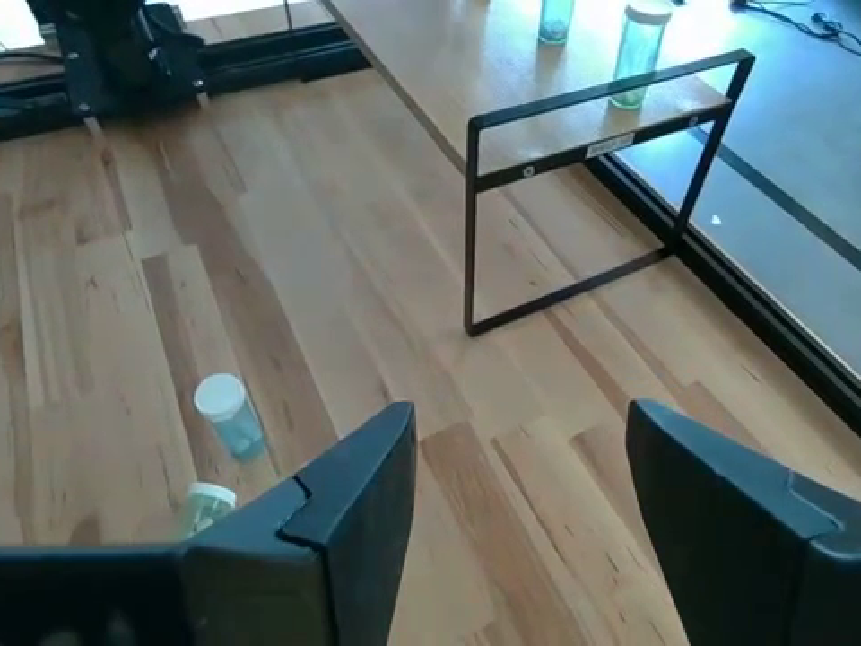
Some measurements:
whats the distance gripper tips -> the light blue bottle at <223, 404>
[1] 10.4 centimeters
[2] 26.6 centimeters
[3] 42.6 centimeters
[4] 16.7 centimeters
[2] 26.6 centimeters
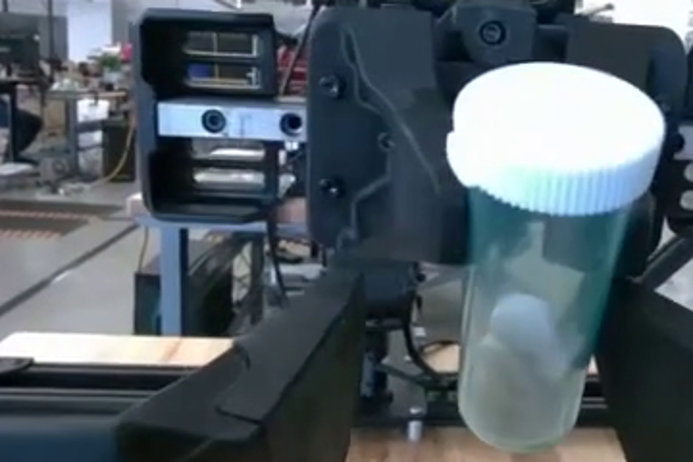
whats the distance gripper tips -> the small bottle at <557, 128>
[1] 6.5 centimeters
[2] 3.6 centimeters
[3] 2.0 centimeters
[2] 3.6 centimeters
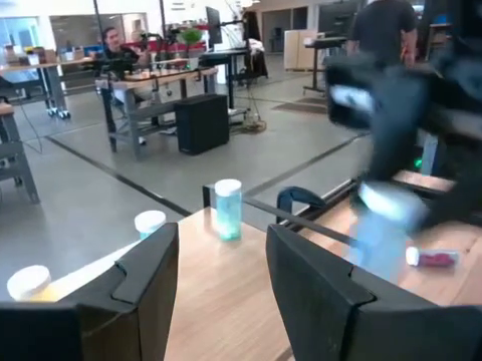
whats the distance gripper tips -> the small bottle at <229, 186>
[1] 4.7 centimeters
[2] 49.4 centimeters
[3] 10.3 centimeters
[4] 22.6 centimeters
[4] 22.6 centimeters
